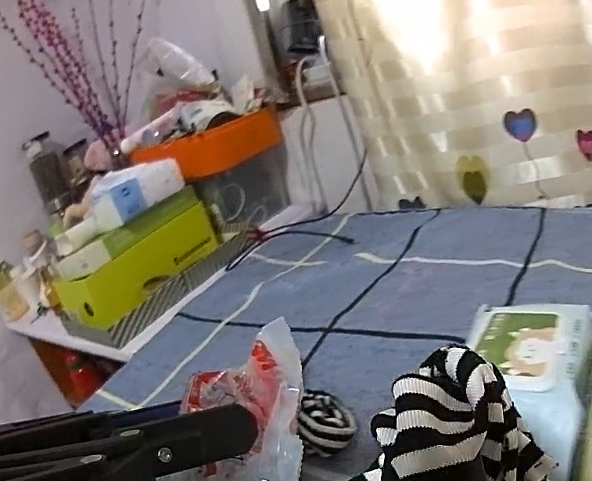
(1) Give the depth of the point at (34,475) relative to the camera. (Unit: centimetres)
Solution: ~10.1 centimetres
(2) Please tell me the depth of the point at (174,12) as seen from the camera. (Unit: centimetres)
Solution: ~96.4 centimetres
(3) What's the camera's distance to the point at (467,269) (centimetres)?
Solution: ~51.0 centimetres
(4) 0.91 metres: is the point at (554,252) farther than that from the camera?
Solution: No
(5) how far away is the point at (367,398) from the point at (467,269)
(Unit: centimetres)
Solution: ~21.8 centimetres
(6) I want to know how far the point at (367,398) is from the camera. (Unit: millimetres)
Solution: ~369 millimetres
